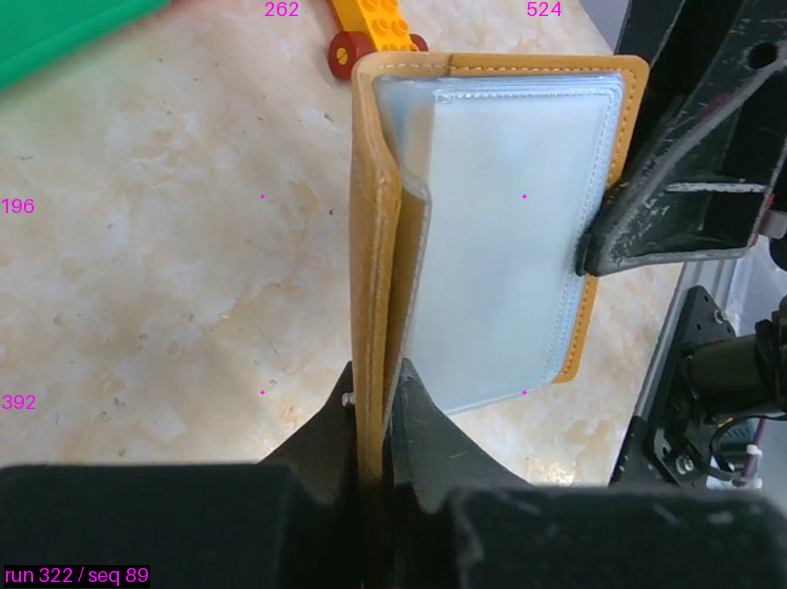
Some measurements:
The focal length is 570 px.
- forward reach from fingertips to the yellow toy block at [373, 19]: 25 centimeters
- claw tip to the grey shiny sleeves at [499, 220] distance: 5 centimeters
